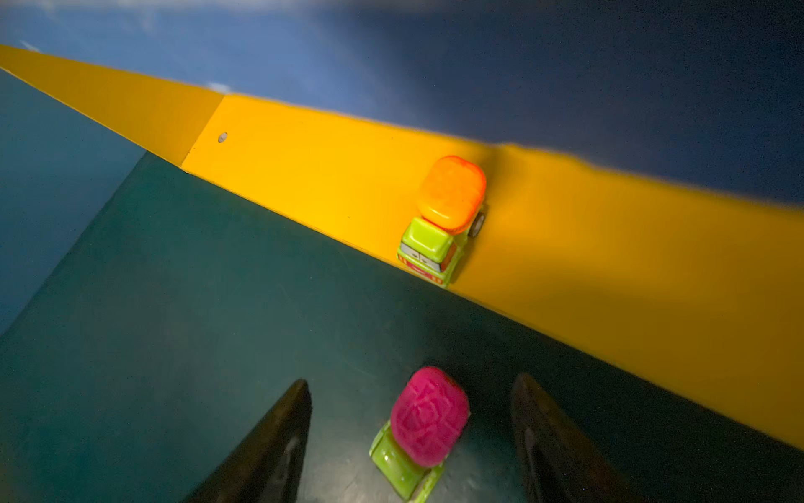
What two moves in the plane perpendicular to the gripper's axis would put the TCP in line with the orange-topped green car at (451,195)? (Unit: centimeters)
2.0 centimeters right and 4.8 centimeters up.

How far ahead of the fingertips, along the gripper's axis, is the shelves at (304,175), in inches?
Approximately 5.3 inches.

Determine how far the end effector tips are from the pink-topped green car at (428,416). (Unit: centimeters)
Approximately 1.7 centimeters.

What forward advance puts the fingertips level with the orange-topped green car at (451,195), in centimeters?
Approximately 5.3 centimeters.

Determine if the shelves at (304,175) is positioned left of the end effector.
Yes.

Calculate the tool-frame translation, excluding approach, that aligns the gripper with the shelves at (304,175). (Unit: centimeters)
7.1 centimeters left and 3.5 centimeters up.

